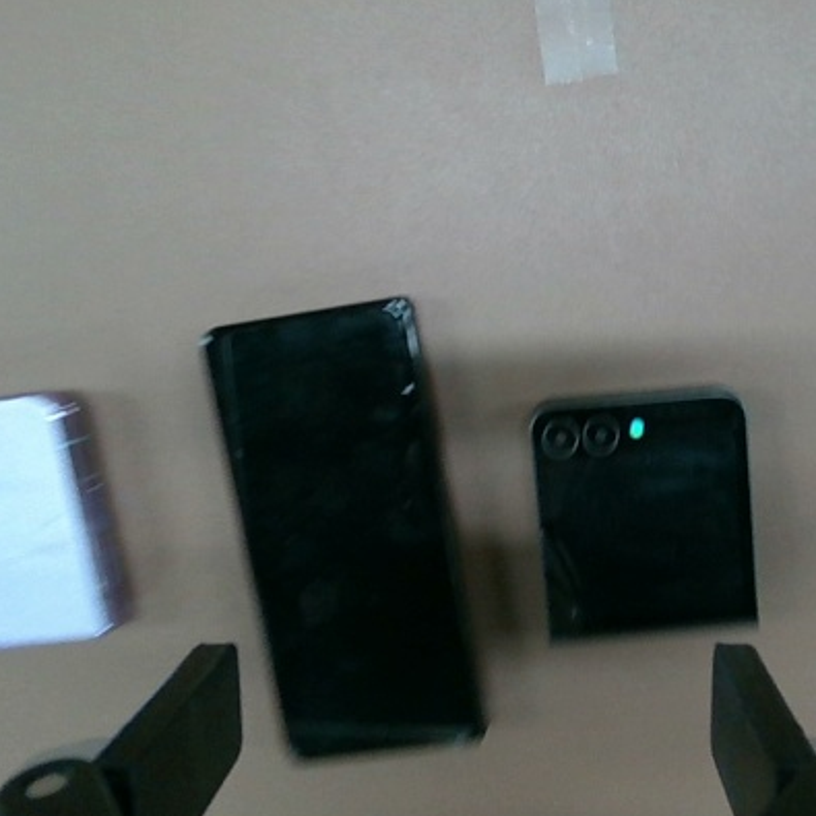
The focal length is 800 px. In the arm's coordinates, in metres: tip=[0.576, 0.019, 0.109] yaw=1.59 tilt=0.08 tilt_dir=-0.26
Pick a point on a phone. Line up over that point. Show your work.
Phone: pixel (321, 391)
Where the gripper would land: (504, 483)
Offset right in the picture ~ -0.059 m
Offset up in the picture ~ 0.036 m
Picture right, in the arm's axes = (cos(yaw), sin(yaw)) = (cos(1.59), sin(1.59)) = (-0.019, 1.000)
Picture up, in the arm's axes = (-sin(yaw), cos(yaw)) = (-1.000, -0.019)
Move = offset right * picture right + offset up * picture up = -0.059 * (-0.019, 1.000) + 0.036 * (-1.000, -0.019) = (-0.035, -0.060) m
Target = tip + move = (0.576, 0.019) + (-0.035, -0.060) = (0.541, -0.041) m
Length of the move = sqrt((-0.035)**2 + (-0.060)**2) = 0.069 m
Lined up before the move (within 0.02 m)? 0.069 >= 0.02, so no
